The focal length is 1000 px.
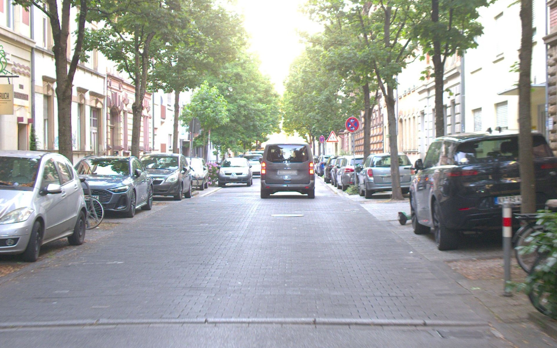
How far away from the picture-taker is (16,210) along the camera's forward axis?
14.3 metres

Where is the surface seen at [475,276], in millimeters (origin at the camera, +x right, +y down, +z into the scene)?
(2526, 1305, 12883)

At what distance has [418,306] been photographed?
10553 millimetres

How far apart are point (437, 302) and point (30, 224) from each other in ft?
20.9

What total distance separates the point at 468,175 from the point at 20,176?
6.71 metres

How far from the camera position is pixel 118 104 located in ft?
148

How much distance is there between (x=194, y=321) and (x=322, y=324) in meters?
1.23

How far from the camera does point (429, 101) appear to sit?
166ft

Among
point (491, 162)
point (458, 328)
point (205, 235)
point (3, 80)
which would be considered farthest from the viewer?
point (3, 80)

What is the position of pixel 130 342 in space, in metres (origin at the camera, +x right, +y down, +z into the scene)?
(-1.27, 1.43, 8.58)

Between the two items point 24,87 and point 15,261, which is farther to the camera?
point 24,87

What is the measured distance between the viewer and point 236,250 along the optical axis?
1603 centimetres

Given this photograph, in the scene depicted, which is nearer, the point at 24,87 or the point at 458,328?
the point at 458,328

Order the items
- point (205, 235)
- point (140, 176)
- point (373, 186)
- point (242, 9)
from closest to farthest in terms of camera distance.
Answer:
point (205, 235) → point (140, 176) → point (373, 186) → point (242, 9)

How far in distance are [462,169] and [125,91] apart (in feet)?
110

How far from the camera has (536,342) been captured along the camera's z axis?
28.2 ft

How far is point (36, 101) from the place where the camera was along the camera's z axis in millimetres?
31795

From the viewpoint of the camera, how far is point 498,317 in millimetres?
9792

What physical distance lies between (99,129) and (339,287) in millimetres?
30753

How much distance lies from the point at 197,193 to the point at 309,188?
15.1 ft

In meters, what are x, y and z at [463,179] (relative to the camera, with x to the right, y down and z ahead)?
(2.71, 0.08, 14.65)

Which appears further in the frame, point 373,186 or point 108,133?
point 108,133

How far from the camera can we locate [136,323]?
9496 millimetres
